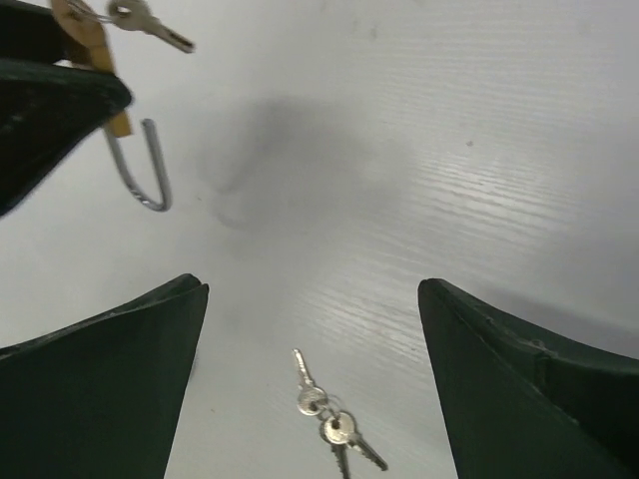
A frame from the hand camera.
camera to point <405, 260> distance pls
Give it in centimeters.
22.9 centimeters
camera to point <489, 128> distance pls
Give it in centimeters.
20.7 centimeters
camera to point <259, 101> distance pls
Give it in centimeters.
28.9 centimeters
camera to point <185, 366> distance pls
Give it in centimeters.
12.9 centimeters
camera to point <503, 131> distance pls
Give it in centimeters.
20.3 centimeters
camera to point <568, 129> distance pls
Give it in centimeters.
18.8 centimeters
